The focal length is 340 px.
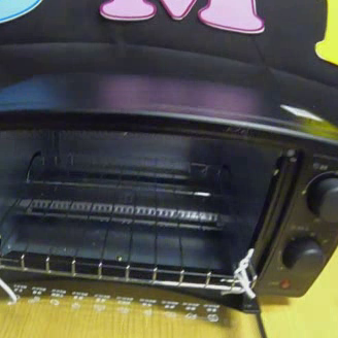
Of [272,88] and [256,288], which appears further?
[272,88]

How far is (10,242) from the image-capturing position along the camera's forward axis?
287 mm

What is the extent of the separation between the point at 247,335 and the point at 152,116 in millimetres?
222

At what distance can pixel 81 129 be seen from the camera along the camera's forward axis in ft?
0.706

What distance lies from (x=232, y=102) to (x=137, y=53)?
1.589 ft

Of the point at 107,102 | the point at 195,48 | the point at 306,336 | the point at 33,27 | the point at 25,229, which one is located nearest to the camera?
the point at 107,102

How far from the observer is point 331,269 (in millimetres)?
383

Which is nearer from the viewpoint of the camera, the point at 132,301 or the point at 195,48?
the point at 132,301

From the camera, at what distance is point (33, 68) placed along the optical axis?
67.4 cm

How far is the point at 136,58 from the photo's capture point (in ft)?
2.335

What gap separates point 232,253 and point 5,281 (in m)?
0.216

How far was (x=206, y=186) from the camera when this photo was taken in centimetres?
43.2

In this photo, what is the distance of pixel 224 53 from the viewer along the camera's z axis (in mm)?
736

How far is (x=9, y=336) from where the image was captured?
220 mm

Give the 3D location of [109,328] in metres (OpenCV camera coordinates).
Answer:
(-0.046, 0.150, 0.247)

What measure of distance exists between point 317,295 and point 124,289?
0.710ft

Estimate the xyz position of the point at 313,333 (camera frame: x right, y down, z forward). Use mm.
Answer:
(152, 166, 272)
